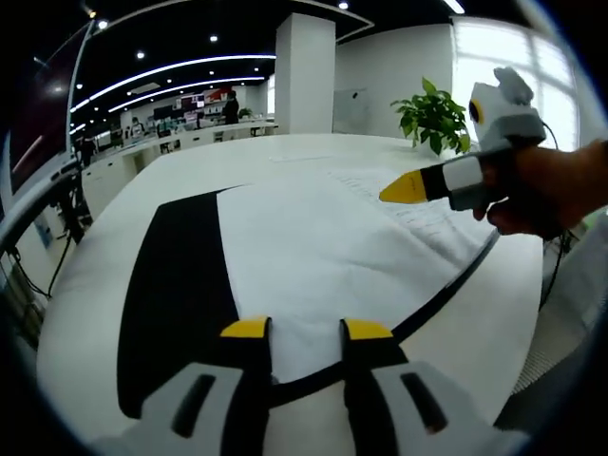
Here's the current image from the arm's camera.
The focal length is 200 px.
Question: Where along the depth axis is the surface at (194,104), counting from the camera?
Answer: 362.2 centimetres.

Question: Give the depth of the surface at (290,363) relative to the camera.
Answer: 9.6 centimetres.

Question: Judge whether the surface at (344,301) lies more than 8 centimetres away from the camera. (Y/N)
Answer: Y.

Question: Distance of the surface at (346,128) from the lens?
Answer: 329.5 centimetres.

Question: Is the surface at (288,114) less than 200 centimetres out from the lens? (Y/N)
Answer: N.

